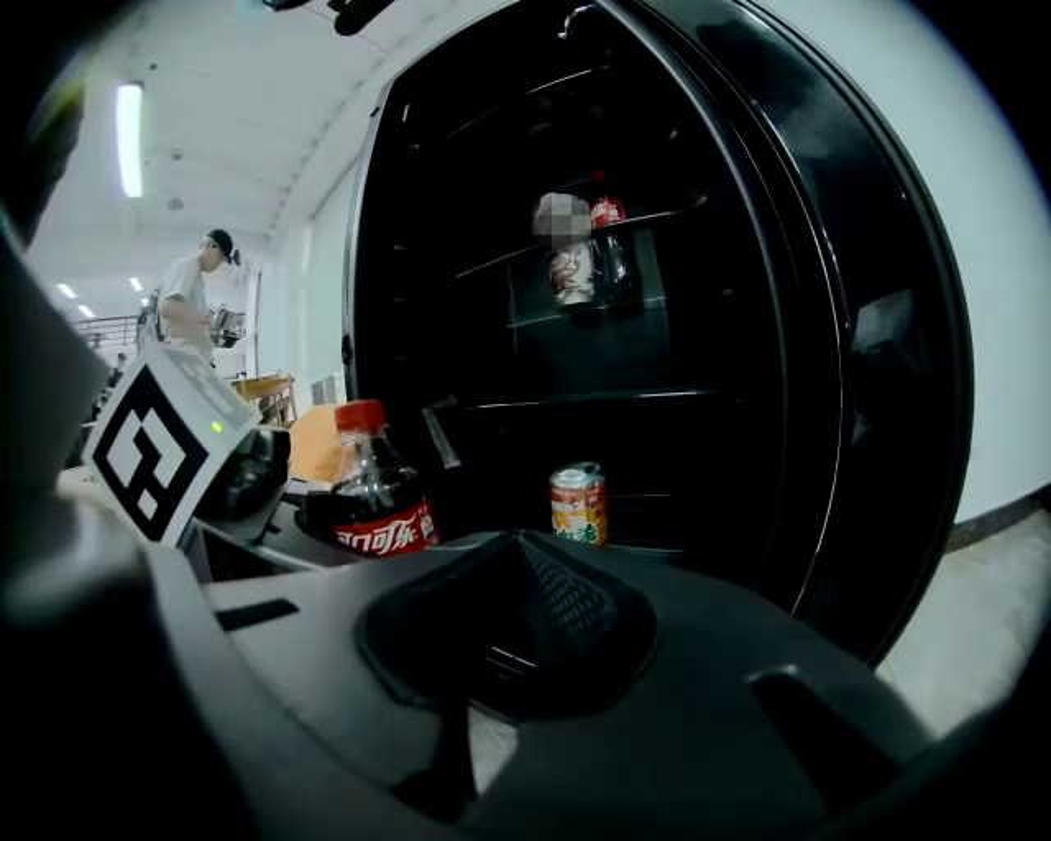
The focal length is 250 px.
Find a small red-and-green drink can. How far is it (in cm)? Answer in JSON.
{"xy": [575, 505], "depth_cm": 24.9}
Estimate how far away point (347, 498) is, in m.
0.110
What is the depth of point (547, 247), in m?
0.352
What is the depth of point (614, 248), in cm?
32.4
